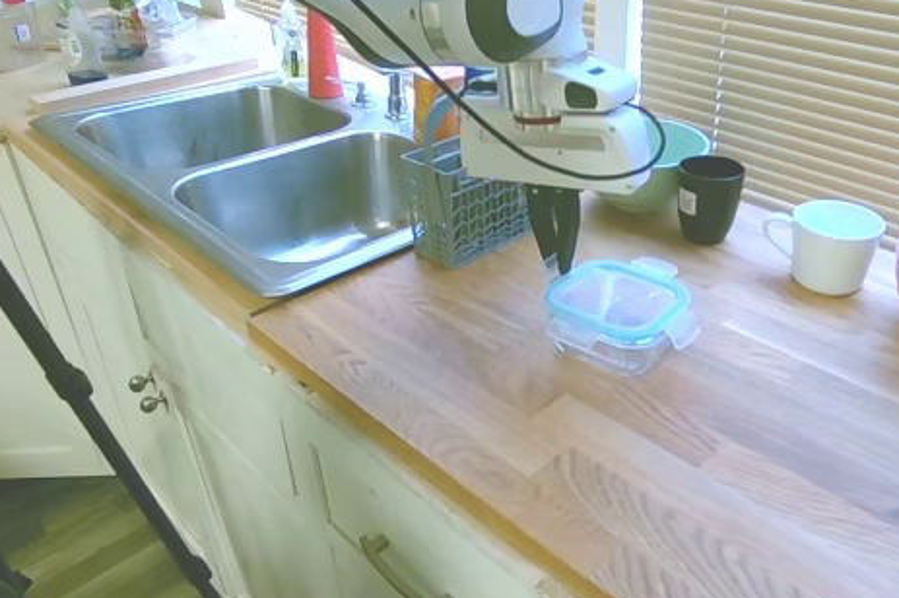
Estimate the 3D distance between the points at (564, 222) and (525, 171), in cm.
6.3
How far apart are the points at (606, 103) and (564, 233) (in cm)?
15.6
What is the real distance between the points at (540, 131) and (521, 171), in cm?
4.9
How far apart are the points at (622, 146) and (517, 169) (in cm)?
12.6
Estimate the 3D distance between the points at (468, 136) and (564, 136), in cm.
11.3
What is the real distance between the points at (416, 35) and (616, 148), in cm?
19.5
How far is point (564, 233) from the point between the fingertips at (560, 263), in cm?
4.4
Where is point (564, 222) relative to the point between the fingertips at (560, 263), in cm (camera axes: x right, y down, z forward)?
0.4, -4.0, -3.8
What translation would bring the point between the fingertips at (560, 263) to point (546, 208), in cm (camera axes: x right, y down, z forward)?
-1.4, -5.4, -3.3
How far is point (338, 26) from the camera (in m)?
0.62
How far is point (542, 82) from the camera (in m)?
0.66
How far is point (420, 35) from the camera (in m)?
0.59
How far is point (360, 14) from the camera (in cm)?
60.9
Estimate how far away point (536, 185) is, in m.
0.75
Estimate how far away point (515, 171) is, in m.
0.75
